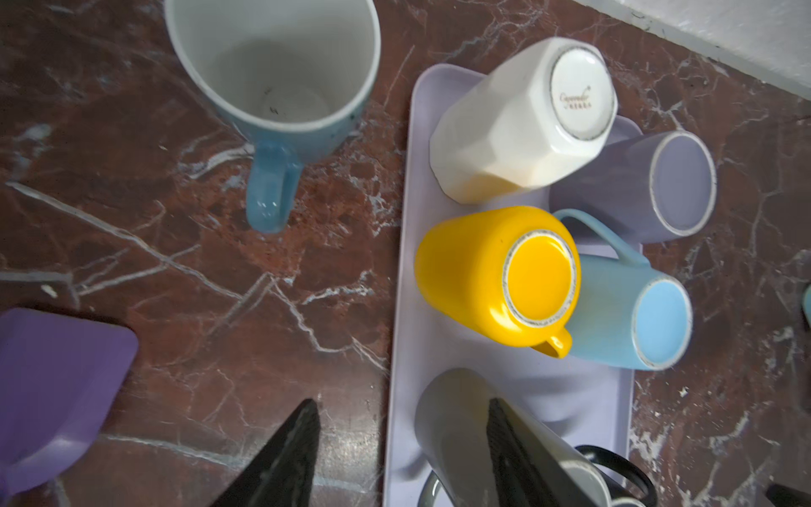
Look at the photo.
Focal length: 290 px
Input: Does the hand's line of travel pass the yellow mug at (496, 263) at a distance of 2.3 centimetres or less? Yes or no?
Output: No.
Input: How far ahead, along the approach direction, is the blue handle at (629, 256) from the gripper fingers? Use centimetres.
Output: 11.3 centimetres.
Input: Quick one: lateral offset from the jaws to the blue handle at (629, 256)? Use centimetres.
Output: Right 16.0 centimetres.
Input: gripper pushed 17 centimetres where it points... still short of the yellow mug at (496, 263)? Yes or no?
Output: No.
